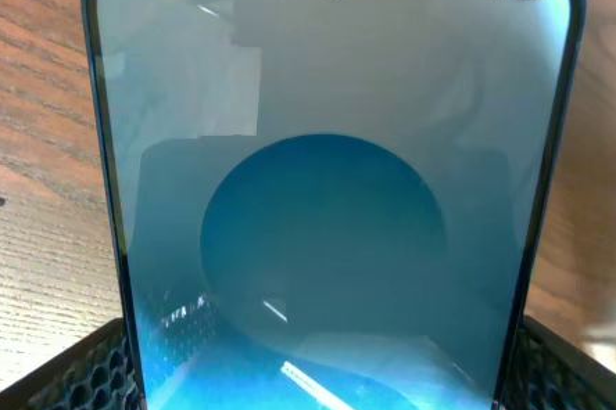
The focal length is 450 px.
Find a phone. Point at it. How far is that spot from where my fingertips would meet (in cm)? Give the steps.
Where the fingertips would meet: pixel (307, 345), depth ≈ 9.5 cm
Phone: pixel (330, 81), depth ≈ 7.2 cm
Ahead = object depth − fingertip depth = 7.2 − 9.5 = -2.3 cm
Right of the fingertips ≈ 0.4 cm
Down from the fingertips ≈ -5.0 cm
Total distance = √(ahead² + right² + down²) = √((-2.3)² + 0.4² + (-5.0)²) = 5.5 cm
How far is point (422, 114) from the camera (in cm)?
7.3
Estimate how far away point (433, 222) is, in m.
0.079
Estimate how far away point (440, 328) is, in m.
0.086
